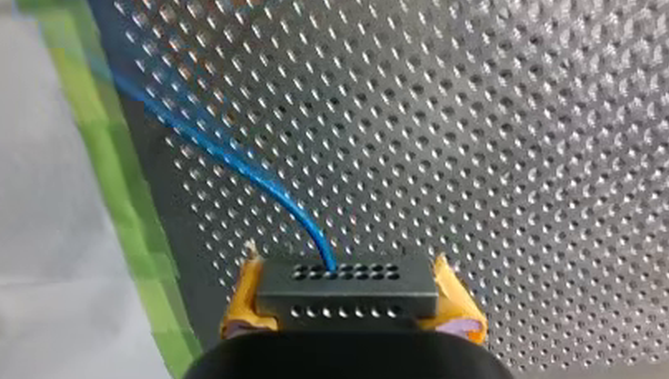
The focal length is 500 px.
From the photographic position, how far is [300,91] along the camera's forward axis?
1.188ft

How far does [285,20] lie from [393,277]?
0.263 metres

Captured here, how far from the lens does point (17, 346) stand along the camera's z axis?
0.525 meters

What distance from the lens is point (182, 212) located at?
419 millimetres

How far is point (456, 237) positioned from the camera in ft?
1.346

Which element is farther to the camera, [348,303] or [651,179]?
[651,179]

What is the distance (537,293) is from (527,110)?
0.569 feet

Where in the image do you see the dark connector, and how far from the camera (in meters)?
[346,292], 0.113 meters

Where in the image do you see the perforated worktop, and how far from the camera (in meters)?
[499, 161], 0.376 meters

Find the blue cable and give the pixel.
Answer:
(234,164)

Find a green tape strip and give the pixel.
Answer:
(118, 186)

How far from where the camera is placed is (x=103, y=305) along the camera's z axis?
479 mm

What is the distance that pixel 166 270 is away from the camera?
45.1 cm

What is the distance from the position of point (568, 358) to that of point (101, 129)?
0.456m

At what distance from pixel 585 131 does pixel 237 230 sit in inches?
11.09

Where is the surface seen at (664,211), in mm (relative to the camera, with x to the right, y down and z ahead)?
(256, 17, 385)

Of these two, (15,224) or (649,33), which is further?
(15,224)

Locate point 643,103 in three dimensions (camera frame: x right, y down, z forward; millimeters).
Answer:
(215, -60, 349)

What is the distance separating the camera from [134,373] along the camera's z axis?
1.719 feet

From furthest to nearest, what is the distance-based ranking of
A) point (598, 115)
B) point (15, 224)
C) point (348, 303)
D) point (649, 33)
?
point (15, 224)
point (598, 115)
point (649, 33)
point (348, 303)

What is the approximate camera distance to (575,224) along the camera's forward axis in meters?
0.401
